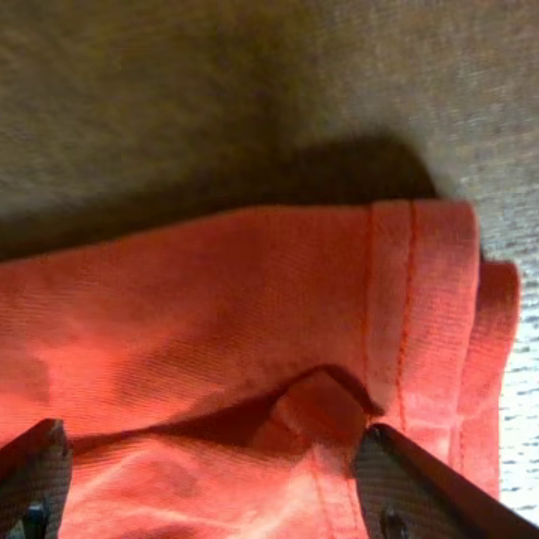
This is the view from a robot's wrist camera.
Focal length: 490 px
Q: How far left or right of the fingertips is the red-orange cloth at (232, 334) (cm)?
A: 0.4 centimetres to the right
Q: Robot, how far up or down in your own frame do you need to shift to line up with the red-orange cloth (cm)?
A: 2.3 centimetres up
